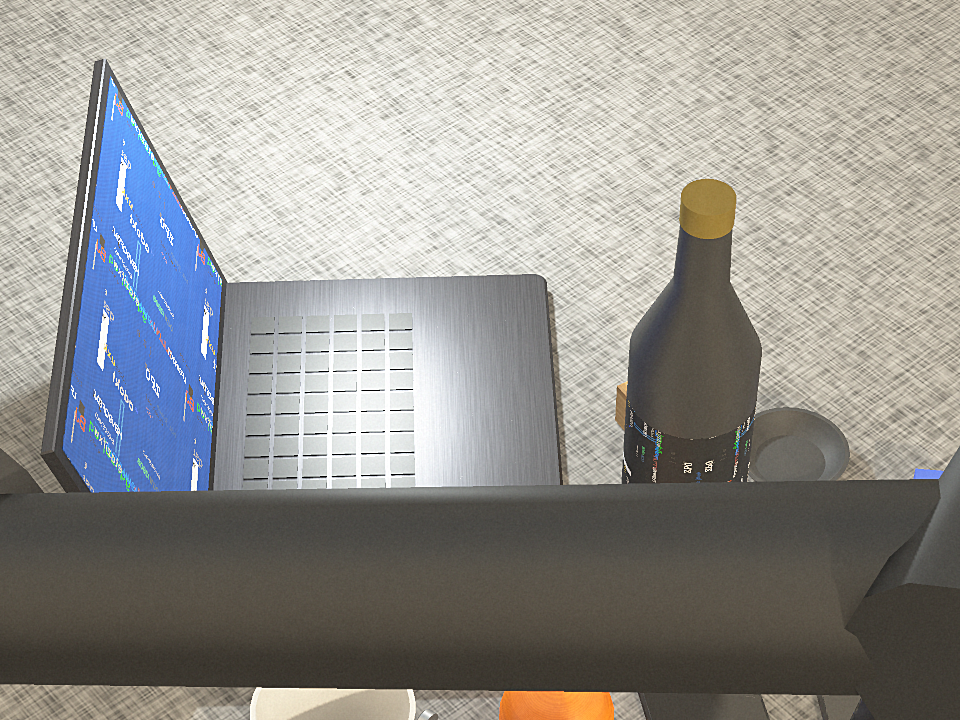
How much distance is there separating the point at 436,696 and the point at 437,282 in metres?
0.35

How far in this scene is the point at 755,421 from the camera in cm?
149.2

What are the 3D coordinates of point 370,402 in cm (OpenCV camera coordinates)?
(-7.3, 2.8, 150.7)

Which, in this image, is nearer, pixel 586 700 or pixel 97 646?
pixel 97 646

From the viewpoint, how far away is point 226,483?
145.9 centimetres

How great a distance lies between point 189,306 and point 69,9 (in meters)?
0.45

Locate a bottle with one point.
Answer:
(694, 359)

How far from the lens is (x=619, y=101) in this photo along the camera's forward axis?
174.9cm

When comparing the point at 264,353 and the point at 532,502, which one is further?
the point at 264,353

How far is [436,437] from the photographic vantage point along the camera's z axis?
148.6cm

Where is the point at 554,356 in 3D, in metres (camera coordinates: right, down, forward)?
(0.051, -0.002, 1.555)

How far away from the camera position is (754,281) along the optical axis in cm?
160.6

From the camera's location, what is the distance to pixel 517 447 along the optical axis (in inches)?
58.25

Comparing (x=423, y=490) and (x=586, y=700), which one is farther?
(x=586, y=700)

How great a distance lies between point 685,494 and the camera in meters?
0.73

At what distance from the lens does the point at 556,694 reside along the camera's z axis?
4.201 feet

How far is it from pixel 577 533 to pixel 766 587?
6.5 cm

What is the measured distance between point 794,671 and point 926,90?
1116 mm
